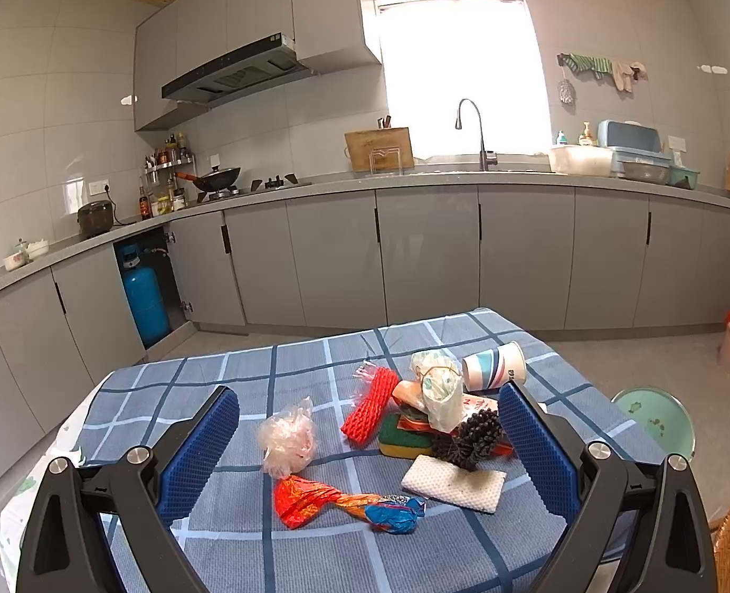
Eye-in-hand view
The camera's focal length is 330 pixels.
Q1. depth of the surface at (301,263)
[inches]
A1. about 60.7 in

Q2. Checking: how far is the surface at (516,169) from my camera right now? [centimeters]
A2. about 157.1 cm

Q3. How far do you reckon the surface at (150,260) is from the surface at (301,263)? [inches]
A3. about 41.7 in

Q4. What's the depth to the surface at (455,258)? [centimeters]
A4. about 134.2 cm

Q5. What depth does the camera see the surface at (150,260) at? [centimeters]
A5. about 172.4 cm

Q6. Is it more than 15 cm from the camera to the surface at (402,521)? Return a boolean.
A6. true

